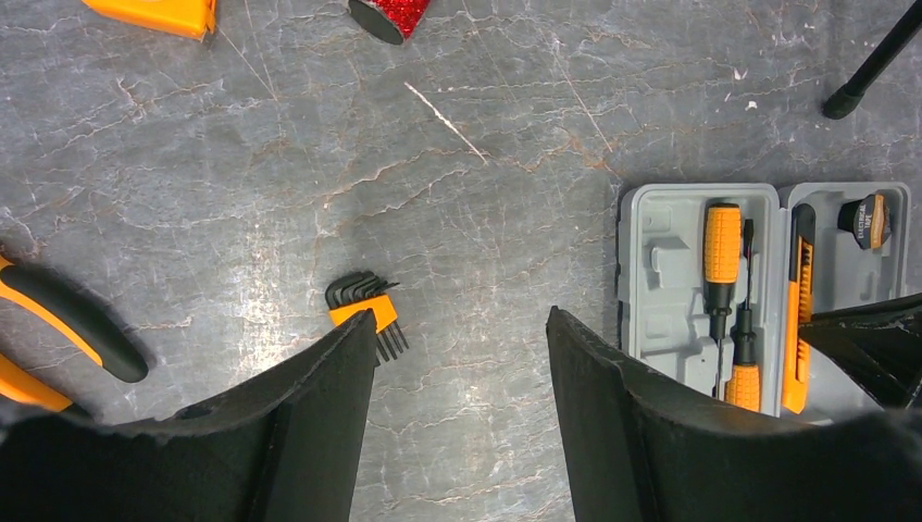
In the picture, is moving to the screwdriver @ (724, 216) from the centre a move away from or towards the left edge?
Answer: away from
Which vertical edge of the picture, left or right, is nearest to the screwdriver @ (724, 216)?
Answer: right
